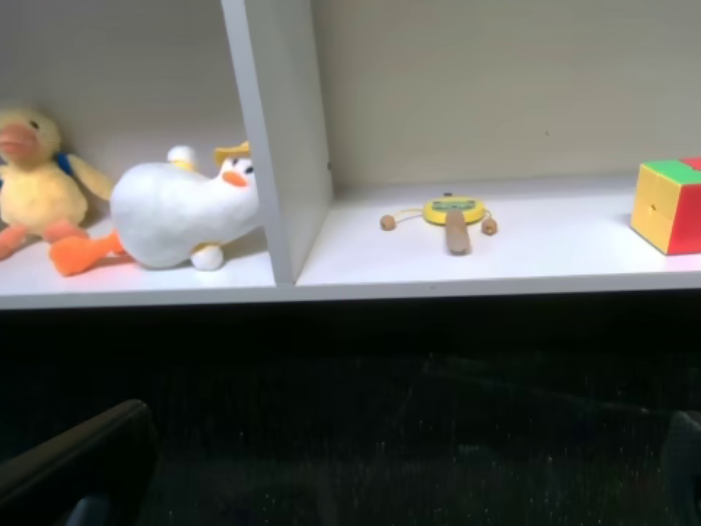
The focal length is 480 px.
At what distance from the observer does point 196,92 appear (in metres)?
0.446

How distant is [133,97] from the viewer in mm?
453

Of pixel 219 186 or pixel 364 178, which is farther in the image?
pixel 364 178

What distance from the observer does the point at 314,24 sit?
42.3cm

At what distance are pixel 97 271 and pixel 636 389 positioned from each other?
1.321 feet

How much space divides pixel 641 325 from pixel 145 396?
0.399 m

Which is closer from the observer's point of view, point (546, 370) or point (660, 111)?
point (546, 370)

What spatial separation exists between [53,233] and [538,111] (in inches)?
17.56

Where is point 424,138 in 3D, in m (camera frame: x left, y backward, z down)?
(-0.073, -0.466, -0.122)

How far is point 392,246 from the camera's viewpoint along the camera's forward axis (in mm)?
362

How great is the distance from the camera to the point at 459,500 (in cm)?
26.3

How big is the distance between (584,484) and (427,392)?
11.7 cm

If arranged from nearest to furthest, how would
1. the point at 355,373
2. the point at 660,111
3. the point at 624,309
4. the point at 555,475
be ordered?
the point at 555,475, the point at 355,373, the point at 624,309, the point at 660,111

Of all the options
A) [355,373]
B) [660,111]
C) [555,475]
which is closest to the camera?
[555,475]

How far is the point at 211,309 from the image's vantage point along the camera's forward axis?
1.540 feet

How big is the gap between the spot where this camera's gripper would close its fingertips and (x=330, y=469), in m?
0.217

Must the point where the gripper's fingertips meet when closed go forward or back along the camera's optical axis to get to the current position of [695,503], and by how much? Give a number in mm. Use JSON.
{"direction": "back", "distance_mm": 29}

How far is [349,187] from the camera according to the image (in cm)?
49.7

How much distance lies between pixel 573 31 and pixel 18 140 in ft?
1.580

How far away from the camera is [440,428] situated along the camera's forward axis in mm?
311

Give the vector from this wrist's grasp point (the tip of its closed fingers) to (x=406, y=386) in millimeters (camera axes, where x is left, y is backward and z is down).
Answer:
(-35, -251, 60)

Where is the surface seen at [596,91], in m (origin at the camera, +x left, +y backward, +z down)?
(-0.228, -0.428, -0.159)

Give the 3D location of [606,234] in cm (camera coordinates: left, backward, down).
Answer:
(-19.1, -34.3, -2.1)

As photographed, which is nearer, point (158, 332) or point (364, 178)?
point (158, 332)

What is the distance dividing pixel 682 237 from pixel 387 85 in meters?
0.277

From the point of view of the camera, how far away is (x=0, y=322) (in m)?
0.502

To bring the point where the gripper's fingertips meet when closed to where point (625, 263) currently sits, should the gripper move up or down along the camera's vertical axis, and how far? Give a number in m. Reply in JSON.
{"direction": "up", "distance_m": 0.031}
